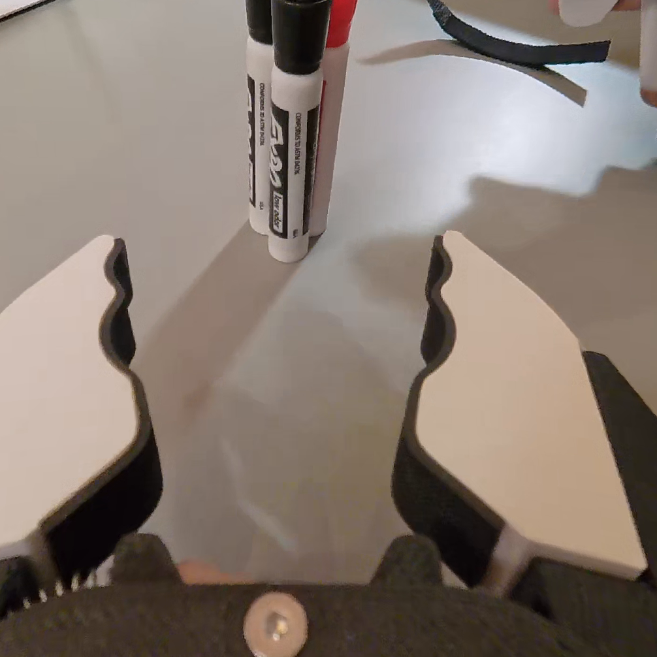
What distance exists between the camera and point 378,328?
0.22m

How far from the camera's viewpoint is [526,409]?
3.25 inches

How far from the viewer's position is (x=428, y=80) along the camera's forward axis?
319 mm

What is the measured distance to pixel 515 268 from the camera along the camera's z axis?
0.25 m

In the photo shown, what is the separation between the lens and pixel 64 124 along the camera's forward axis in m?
0.27

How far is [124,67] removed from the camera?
300mm
